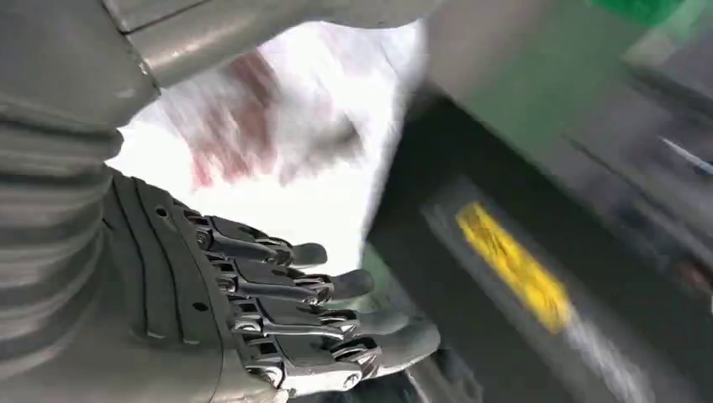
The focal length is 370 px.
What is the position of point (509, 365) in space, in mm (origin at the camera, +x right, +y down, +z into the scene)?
(102, 109, 243)

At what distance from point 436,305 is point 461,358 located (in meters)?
0.04

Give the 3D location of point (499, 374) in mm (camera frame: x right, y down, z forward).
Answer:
(95, 115, 243)

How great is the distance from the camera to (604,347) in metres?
0.23

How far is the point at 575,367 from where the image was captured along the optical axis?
231mm

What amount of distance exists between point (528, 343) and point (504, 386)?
0.03 m

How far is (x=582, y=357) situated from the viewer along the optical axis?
9.12 inches

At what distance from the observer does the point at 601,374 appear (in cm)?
22.5

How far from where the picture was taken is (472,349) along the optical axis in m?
0.25

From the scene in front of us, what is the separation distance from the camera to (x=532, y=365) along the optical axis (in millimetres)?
239

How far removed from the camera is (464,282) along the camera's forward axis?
0.28 metres

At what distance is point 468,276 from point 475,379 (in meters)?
0.07

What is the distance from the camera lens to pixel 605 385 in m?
0.22
